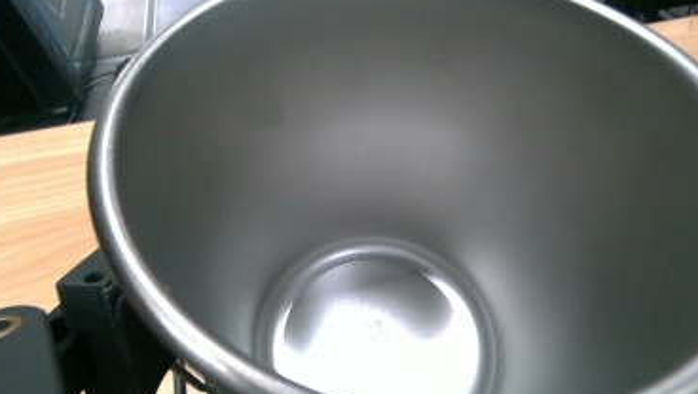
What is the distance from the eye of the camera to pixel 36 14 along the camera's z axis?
1.073 m

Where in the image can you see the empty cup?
(382, 330)

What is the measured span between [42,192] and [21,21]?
3.306ft

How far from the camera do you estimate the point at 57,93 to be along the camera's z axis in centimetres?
115.5

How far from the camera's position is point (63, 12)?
4.259 feet

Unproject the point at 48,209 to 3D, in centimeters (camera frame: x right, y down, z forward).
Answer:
(-20.0, 0.8, 26.9)

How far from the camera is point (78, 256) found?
0.246 m

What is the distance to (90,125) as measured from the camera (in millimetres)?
322

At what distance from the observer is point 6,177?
28.7 cm

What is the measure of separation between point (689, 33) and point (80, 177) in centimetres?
54.0

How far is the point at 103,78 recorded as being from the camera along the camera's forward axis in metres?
1.418

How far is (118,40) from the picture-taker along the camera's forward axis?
1.568 m

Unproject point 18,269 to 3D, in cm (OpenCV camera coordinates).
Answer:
(-19.8, 4.4, 24.1)

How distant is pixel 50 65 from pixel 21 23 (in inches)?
4.82
